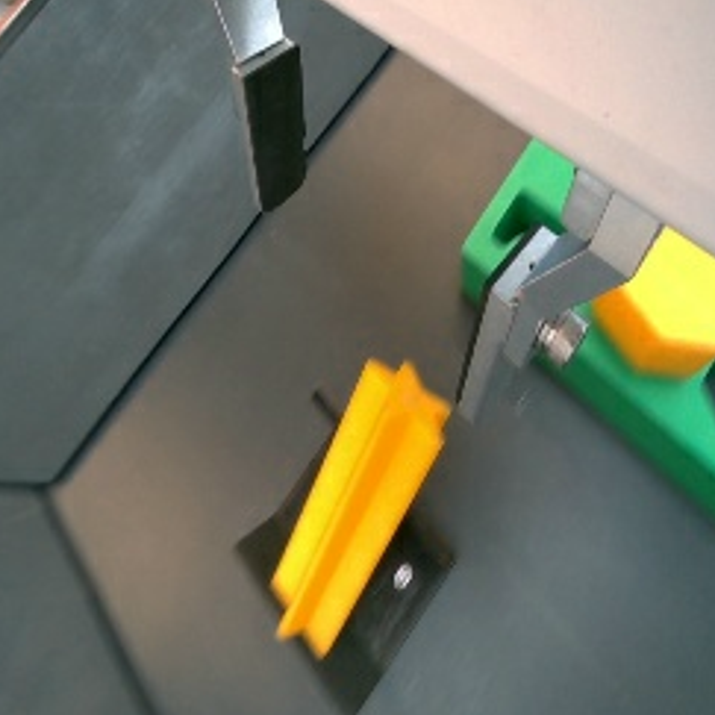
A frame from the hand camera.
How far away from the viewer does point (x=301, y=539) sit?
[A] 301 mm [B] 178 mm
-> A
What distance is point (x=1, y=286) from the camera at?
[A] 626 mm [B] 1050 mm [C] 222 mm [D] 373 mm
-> D
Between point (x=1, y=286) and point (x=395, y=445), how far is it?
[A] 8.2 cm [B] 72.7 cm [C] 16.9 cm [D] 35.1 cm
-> D
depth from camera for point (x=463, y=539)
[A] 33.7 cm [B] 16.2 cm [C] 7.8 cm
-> A
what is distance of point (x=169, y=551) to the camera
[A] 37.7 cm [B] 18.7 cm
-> A
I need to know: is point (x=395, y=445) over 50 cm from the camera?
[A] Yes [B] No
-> B
